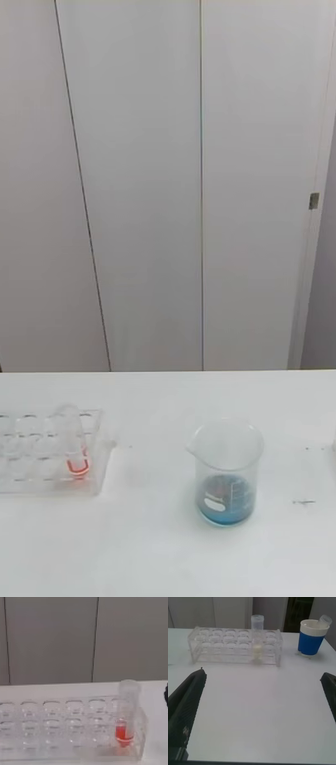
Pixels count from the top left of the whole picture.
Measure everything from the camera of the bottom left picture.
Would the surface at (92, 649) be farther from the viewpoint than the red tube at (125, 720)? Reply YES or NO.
YES.

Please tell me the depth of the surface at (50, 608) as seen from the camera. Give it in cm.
Around 144.5 centimetres.

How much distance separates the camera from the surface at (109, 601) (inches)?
Around 56.2 inches.

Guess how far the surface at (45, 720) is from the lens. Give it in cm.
Around 50.2 centimetres.

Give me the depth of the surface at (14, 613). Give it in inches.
Around 56.6 inches.

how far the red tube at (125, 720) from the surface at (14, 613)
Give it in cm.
Around 105.0 centimetres.

